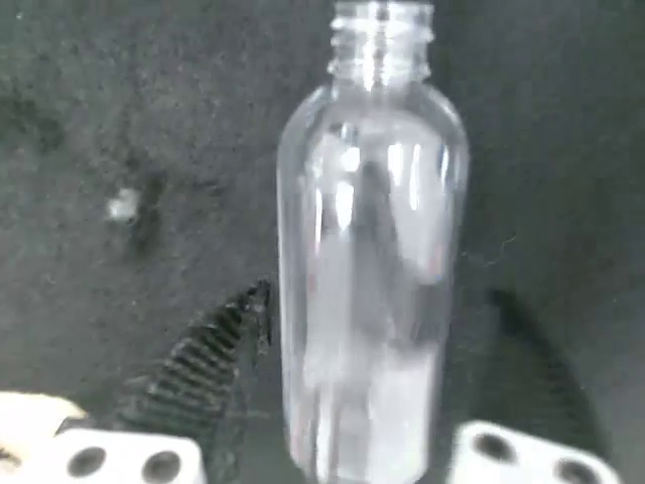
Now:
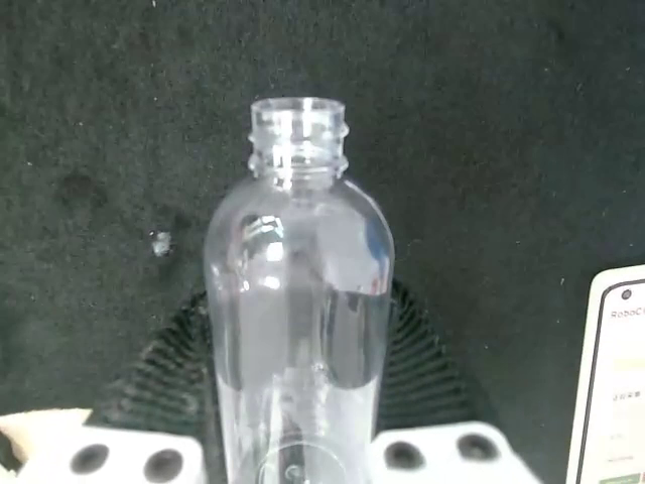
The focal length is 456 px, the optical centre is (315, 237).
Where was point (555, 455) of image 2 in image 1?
out of view
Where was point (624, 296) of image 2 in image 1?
out of view
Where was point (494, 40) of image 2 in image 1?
out of view
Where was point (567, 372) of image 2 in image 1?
out of view
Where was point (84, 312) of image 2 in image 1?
[41, 286]
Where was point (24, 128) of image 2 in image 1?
out of view
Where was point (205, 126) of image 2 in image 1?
[209, 35]
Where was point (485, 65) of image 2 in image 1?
out of view
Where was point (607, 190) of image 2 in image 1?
out of view
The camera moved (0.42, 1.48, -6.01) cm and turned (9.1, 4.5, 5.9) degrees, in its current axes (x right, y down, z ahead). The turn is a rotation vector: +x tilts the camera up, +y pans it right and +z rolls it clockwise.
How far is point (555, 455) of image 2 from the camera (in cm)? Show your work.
Match in image 1: out of view, so can't triangulate
Depth by eye ≈ 23.8 cm
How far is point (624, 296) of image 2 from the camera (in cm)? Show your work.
Match in image 1: out of view, so can't triangulate
Depth by eye ≈ 20.9 cm
